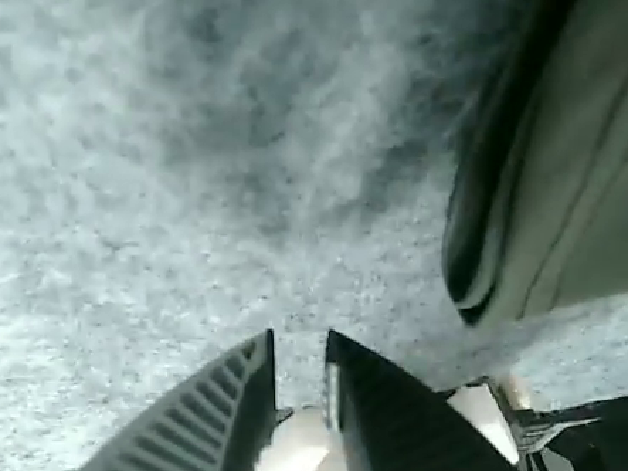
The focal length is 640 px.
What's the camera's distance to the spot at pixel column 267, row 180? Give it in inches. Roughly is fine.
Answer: 5
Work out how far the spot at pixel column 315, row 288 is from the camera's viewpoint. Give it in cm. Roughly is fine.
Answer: 15
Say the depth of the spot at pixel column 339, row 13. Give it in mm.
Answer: 97
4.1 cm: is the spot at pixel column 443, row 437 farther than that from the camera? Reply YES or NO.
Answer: YES.
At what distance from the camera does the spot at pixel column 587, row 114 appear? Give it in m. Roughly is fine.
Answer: 0.12
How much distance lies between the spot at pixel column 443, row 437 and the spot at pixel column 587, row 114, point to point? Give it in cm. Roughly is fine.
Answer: 7
